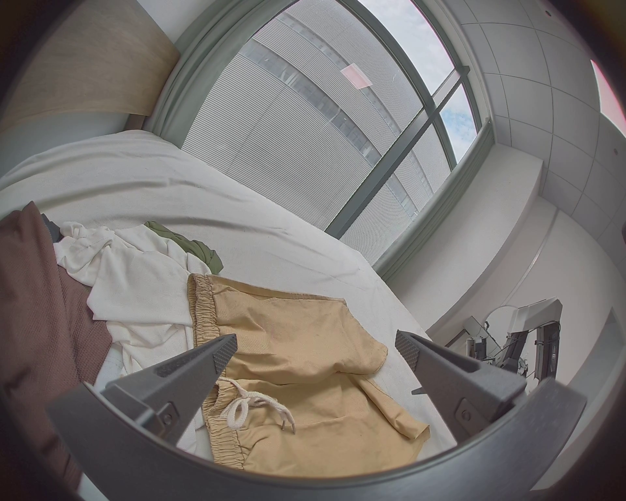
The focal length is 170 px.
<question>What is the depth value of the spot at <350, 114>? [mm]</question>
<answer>Seen from the camera, the spot at <350, 114> lies at a depth of 1048mm.</answer>
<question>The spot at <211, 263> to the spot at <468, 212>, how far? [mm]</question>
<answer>The spot at <468, 212> lies at a distance from the spot at <211, 263> of about 2482mm.</answer>
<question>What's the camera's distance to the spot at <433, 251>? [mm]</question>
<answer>The range from the camera to the spot at <433, 251> is 1770mm.</answer>
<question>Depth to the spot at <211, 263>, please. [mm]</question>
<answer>Looking through the camera, the spot at <211, 263> is about 274mm away.</answer>
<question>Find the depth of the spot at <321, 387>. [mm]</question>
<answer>In camera coordinates, the spot at <321, 387> has a depth of 235mm.</answer>
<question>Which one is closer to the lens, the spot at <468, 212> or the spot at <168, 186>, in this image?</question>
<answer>In the depth comparison of the spot at <468, 212> and the spot at <168, 186>, the closer one is the spot at <168, 186>.</answer>
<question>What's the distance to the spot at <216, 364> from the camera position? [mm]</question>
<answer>The camera is separated from the spot at <216, 364> by 64mm.</answer>
